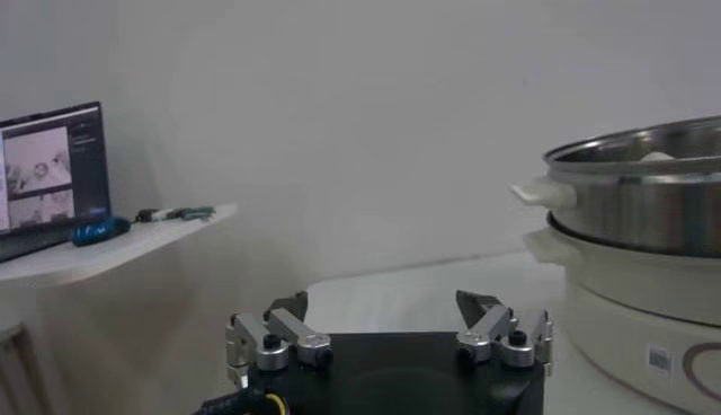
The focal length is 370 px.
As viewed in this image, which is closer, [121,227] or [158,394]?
[121,227]

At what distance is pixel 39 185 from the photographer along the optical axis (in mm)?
751

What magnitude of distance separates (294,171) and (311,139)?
0.079 metres

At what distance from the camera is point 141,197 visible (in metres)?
0.863

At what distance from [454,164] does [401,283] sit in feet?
0.854

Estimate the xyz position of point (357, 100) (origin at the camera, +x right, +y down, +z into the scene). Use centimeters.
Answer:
(-1.3, -22.3, 75.1)

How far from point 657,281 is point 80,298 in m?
1.163

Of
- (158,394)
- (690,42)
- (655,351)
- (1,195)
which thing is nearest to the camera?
(655,351)

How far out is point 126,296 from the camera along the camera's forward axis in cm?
91.3

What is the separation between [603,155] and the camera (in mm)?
462

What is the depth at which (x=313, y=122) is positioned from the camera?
2.535ft

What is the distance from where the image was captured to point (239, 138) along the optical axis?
803 millimetres

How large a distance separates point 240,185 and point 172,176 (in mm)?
165

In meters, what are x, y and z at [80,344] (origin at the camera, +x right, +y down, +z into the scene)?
(-0.744, 0.349, 0.960)

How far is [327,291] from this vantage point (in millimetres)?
740

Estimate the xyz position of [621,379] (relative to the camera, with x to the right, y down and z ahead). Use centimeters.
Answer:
(24.1, 15.7, 34.3)

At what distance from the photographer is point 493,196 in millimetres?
746

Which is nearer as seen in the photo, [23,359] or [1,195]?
[1,195]

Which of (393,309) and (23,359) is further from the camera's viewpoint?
(23,359)

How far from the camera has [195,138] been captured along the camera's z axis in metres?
0.818

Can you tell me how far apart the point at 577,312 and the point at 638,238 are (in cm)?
12.7

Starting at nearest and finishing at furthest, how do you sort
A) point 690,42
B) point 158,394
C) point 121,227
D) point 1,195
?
point 121,227 → point 690,42 → point 1,195 → point 158,394

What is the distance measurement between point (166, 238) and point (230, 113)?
1.244 ft
